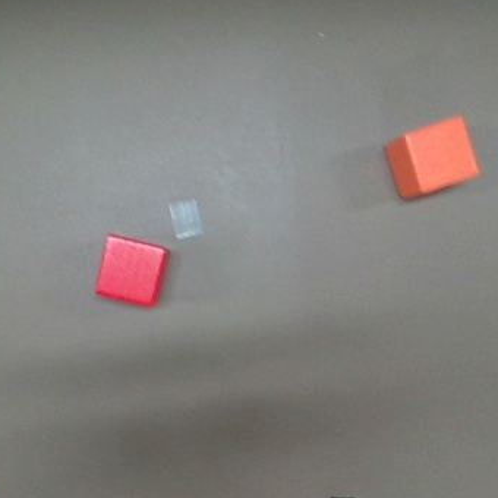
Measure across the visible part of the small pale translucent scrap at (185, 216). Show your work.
Actual size: about 3.2 cm
Opposite edges: (182, 201), (190, 237)
Apparent size = sqrt((190 - 182)^2 + (237 - 201)^2) = 37 px
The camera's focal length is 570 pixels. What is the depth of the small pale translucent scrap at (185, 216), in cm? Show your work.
Depth = focal length * actual size / apparent size = 570 * 3.2 / 37 = 49.3 cm
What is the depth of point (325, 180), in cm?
49.7
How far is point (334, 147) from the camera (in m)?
0.495
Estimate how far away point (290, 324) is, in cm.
50.6
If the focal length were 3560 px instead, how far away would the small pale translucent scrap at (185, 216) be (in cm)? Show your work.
Depth = focal length * actual size / apparent size = 3560 * 3.2 / 37 = 307.9 cm
